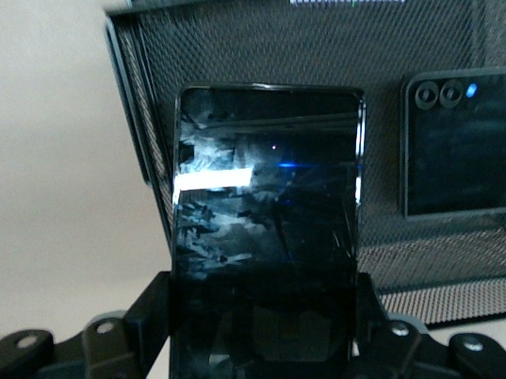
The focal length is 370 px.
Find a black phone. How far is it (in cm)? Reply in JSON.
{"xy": [467, 119], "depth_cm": 19.5}
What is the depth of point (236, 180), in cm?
13.8
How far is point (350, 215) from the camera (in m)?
0.138
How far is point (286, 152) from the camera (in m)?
0.137
